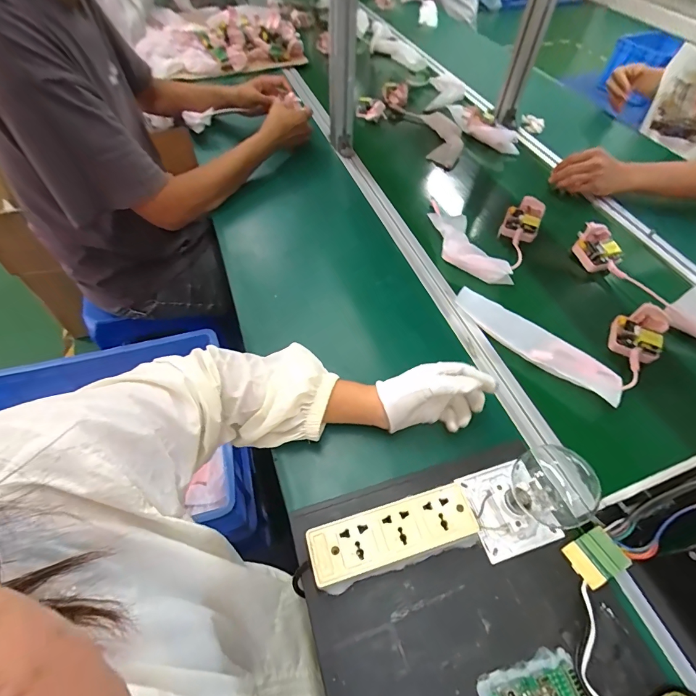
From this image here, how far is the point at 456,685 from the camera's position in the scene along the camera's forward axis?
13.14 inches

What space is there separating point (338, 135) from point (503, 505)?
779 mm

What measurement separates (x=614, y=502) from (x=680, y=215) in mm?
854

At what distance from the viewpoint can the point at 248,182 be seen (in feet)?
2.524

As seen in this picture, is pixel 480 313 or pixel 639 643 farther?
pixel 480 313

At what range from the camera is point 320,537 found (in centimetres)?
37.2

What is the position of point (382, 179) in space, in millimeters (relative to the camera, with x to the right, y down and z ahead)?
(97, -478, 1072)

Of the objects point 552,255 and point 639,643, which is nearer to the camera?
point 639,643

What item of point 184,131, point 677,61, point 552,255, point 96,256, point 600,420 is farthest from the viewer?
point 184,131

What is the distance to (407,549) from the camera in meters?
0.369

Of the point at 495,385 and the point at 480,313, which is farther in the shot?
the point at 480,313

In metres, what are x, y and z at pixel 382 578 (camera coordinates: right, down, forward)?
(0.034, 0.231, 0.378)

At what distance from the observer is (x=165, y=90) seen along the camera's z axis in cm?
89.6

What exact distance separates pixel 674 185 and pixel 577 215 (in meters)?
0.165

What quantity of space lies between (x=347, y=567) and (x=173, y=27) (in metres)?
1.418

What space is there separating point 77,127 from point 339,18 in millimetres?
467

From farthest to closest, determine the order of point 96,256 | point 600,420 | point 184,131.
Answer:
point 184,131 → point 96,256 → point 600,420

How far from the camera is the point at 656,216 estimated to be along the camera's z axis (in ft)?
2.887

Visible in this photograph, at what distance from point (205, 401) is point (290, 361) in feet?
0.340

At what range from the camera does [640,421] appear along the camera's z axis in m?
0.468

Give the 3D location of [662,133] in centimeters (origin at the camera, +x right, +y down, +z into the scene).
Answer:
(85.0, -58.0, 102.0)

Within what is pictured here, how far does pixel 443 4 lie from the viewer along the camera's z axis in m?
1.723

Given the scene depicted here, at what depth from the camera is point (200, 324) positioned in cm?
97.4
